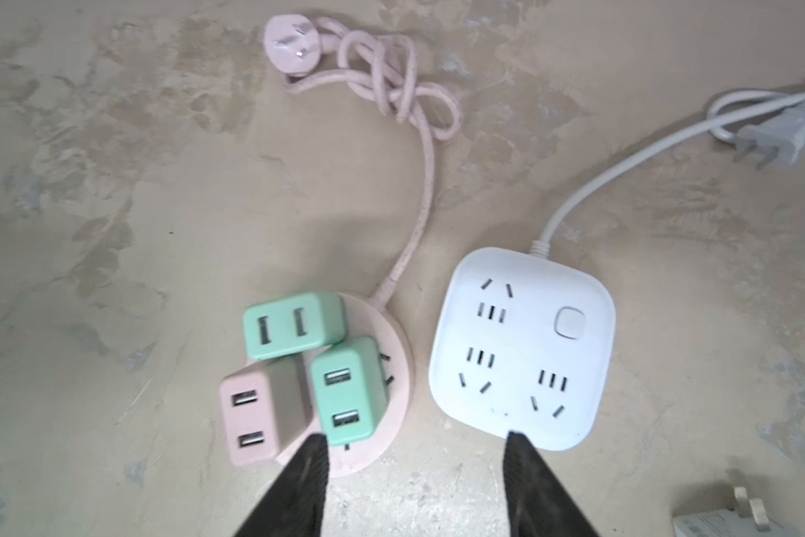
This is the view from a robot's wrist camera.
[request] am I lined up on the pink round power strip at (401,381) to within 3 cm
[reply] no
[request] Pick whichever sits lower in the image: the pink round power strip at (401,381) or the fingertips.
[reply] the fingertips
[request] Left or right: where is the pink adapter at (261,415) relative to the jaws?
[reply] left
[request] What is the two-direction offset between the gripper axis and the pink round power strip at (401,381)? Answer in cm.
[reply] 0.7 cm left; 7.4 cm down
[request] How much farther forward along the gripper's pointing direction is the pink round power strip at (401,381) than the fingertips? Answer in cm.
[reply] approximately 10.0 cm
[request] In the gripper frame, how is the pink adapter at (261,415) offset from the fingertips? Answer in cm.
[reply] 7.1 cm left; 5.7 cm down; 6.3 cm forward
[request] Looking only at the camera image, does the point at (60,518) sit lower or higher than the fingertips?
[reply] lower
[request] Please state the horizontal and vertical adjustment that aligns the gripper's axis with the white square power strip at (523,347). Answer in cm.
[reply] 6.3 cm right; 5.4 cm down
